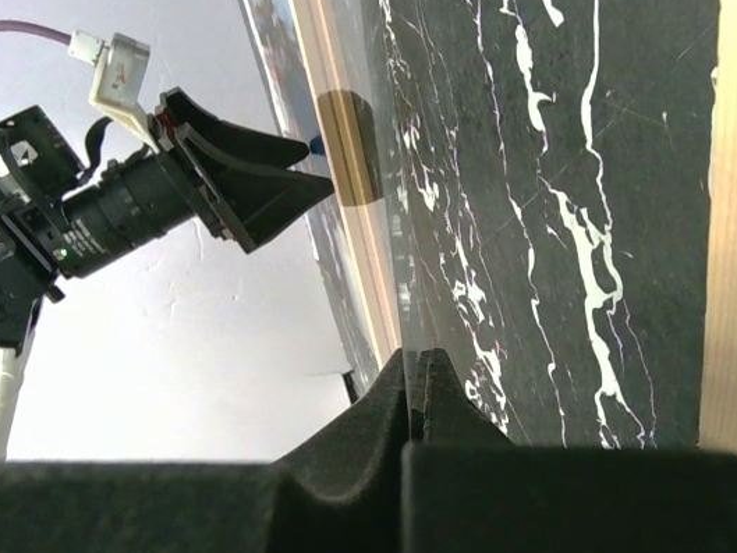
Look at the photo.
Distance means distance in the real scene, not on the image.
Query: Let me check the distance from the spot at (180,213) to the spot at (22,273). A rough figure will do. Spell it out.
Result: eleven centimetres
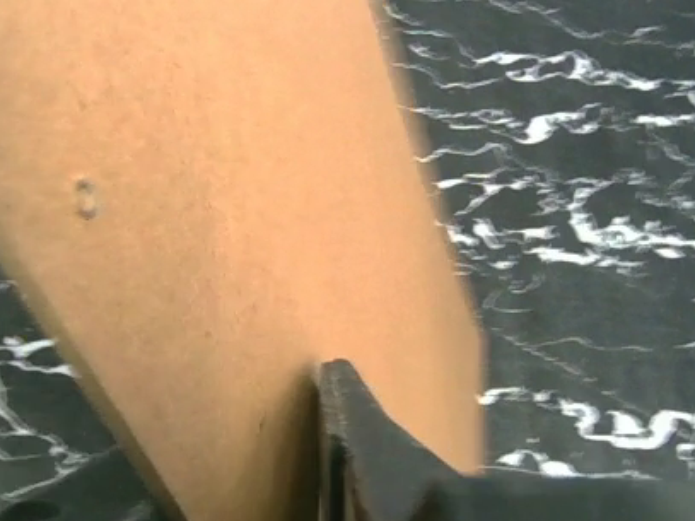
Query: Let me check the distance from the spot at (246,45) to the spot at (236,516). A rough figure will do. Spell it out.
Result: eight centimetres
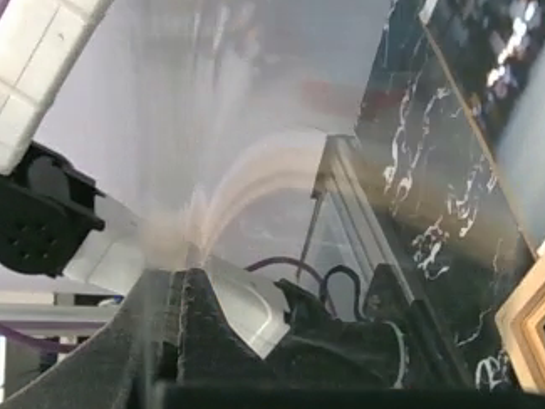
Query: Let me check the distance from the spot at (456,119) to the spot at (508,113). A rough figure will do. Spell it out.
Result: eight centimetres
